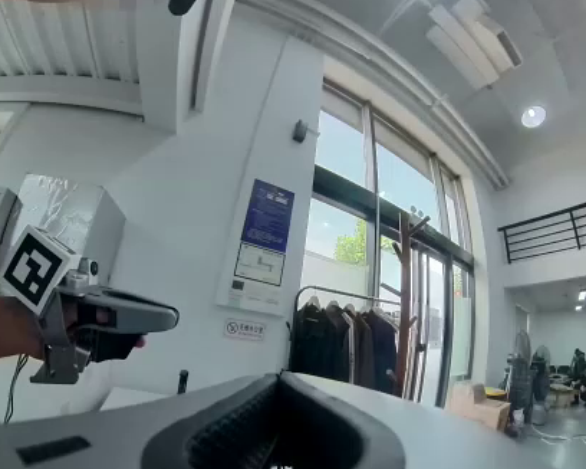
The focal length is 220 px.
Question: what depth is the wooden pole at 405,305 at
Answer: 0.63 m.

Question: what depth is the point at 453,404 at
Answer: 1.93 m.

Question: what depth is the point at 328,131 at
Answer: 2.53 m.

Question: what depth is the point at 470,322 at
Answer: 2.87 m.

